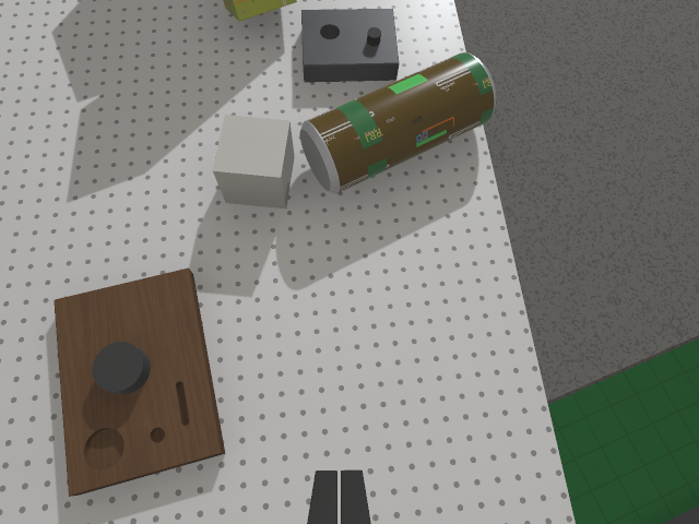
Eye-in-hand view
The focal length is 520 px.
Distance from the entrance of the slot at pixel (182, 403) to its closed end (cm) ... 0.7
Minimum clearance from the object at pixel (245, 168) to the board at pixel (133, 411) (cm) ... 5.7
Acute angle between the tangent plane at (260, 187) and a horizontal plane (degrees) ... 90
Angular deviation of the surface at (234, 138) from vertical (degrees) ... 90
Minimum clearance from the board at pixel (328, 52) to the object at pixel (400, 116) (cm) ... 2.5
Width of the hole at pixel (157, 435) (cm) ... 0.9
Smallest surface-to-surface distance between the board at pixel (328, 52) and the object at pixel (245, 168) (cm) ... 6.9
